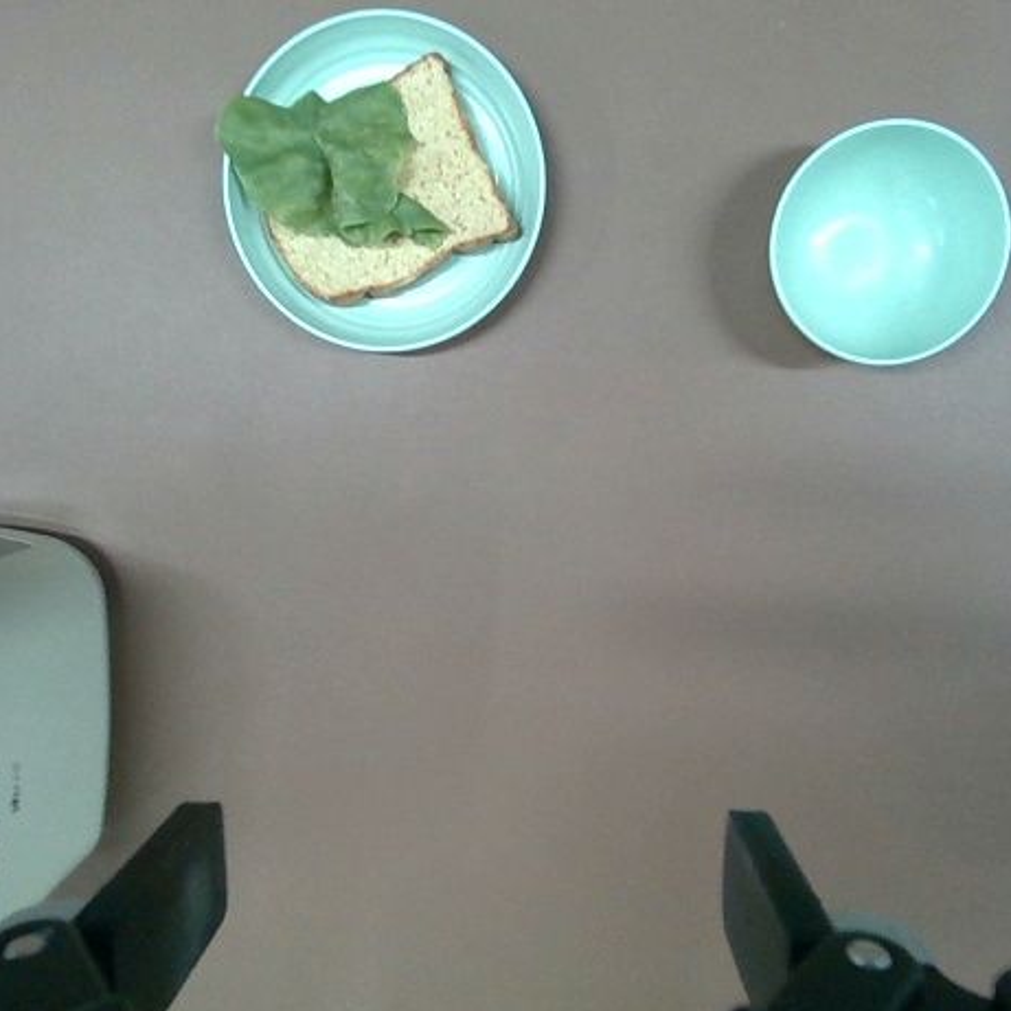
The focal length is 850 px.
Question: Tell me if the bowl near (889, 231) would slide into a 10 cm opening without touching the sides.
[A] No [B] Yes
Answer: A

Question: Compute the depth of the plate in camera coordinates.
[A] 51 cm [B] 17 cm [C] 29 cm
Answer: A

Question: In the actual world, the plate near (354, 49) is how far from the bowl near (889, 231)?
[A] 34 cm [B] 62 cm
Answer: A

